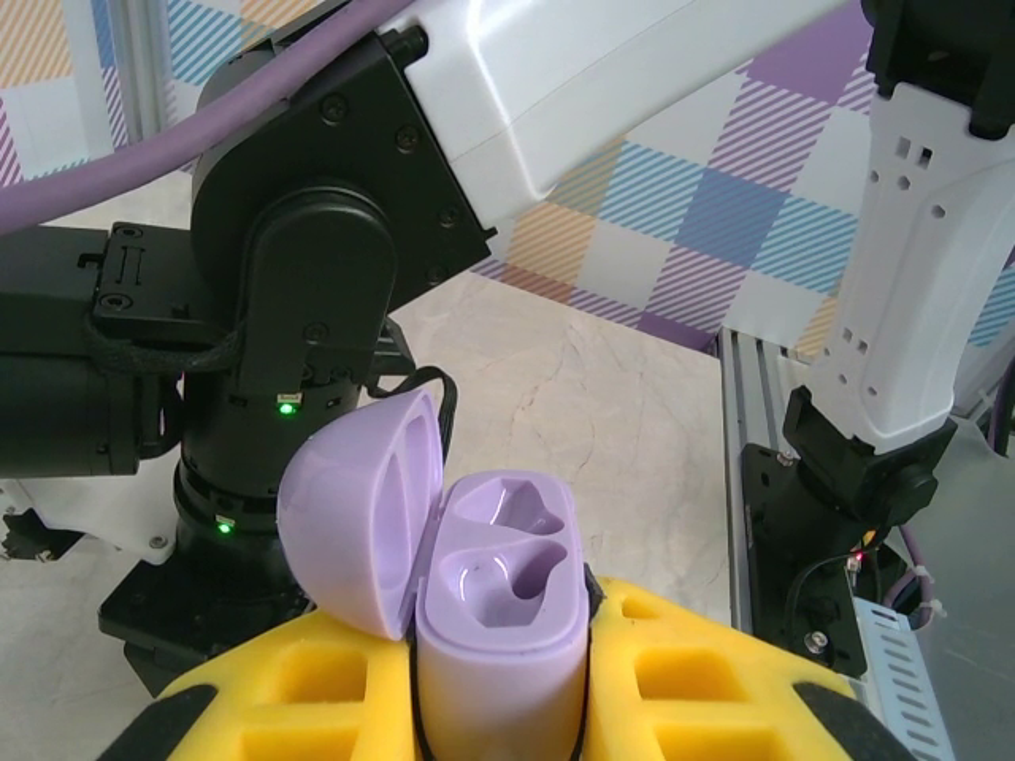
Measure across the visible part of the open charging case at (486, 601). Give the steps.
True size ≈ 4.3 cm
Edges: (339, 419), (580, 718)
Size in the image = √((580 - 339)² + (718 - 419)²) = 384 px
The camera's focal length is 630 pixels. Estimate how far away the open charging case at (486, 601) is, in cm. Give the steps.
Distance from the camera = focal length · true size / size in the image = 630 · 4.3 / 384 = 7.1 cm
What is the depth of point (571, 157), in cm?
16.5
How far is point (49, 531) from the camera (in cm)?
24.5
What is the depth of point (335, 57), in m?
0.14
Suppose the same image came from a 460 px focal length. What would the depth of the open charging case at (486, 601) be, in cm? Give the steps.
Distance from the camera = focal length · true size / size in the image = 460 · 4.3 / 384 = 5.2 cm
